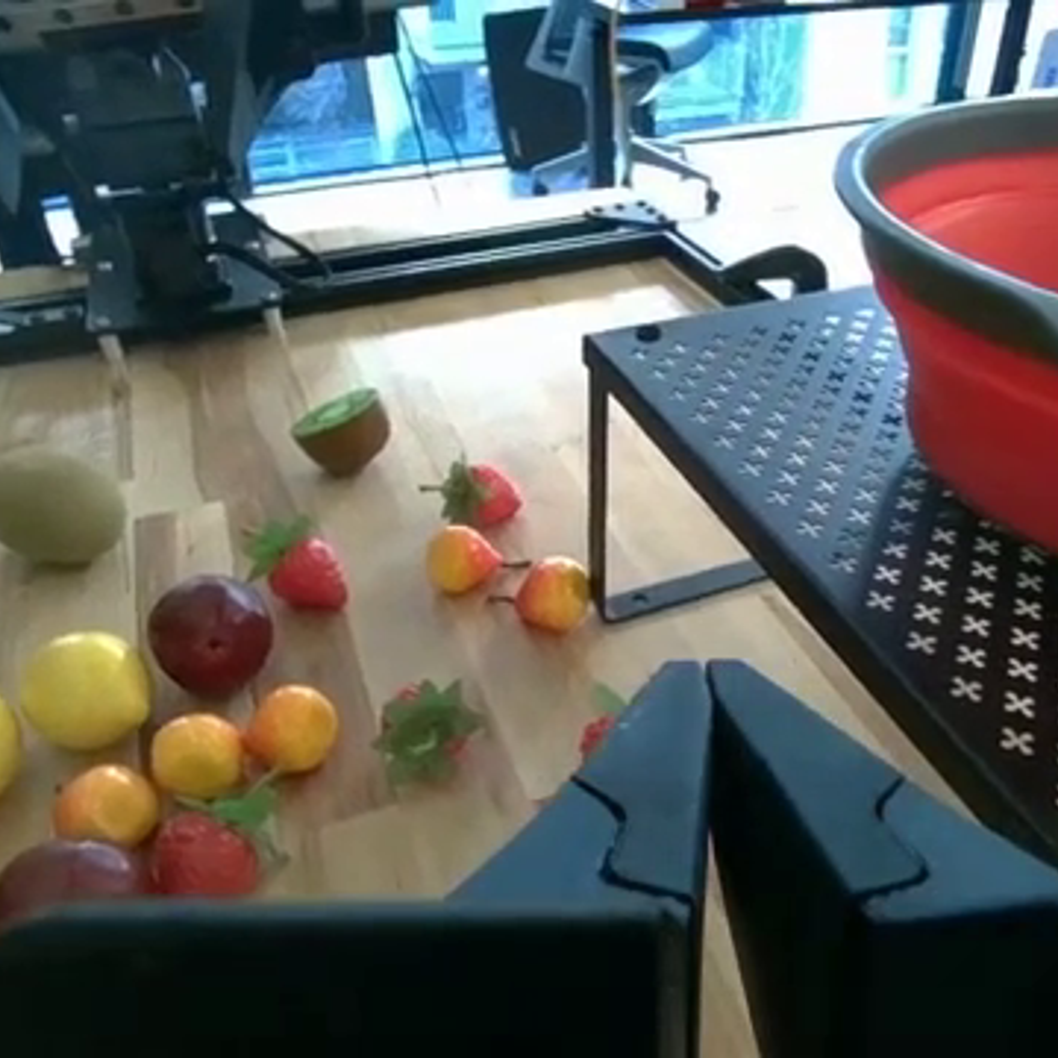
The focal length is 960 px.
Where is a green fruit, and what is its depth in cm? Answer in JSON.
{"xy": [51, 501], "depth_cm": 44.1}
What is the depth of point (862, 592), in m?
0.234
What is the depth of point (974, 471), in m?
0.235
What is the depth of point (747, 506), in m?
0.264
